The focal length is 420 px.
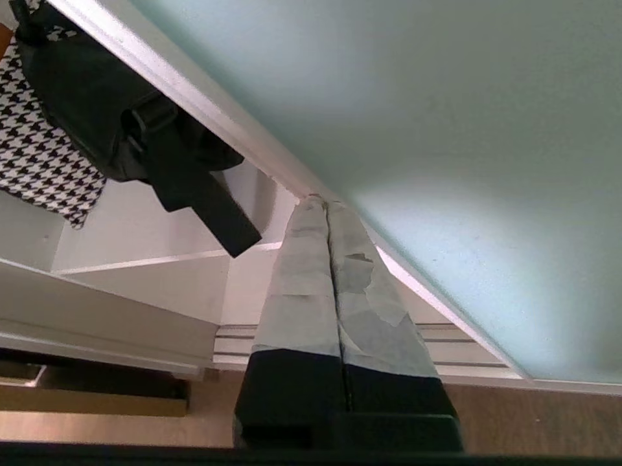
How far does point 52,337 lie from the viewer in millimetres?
739

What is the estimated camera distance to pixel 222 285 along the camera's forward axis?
1.04m

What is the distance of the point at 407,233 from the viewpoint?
15.8cm

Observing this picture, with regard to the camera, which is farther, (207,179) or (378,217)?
(207,179)

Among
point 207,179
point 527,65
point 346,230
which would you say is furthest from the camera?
point 207,179

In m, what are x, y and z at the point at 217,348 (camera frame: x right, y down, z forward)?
(-0.237, 0.289, 1.031)

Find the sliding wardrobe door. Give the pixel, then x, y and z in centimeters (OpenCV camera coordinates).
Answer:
(483, 129), at (4.0, -2.4, 9.9)

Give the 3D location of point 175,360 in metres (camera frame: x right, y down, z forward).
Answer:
(-0.312, 0.291, 0.935)

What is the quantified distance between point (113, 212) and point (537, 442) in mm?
797

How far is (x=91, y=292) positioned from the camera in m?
0.78

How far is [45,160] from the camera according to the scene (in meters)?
0.61

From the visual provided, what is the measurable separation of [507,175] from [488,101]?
0.03 metres

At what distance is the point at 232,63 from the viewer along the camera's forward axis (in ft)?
0.27

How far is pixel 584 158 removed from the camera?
4.23 inches

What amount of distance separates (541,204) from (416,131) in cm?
5.6

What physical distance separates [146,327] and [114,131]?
0.58 metres

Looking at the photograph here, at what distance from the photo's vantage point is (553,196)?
0.414 ft

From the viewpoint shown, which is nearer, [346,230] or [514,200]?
[346,230]
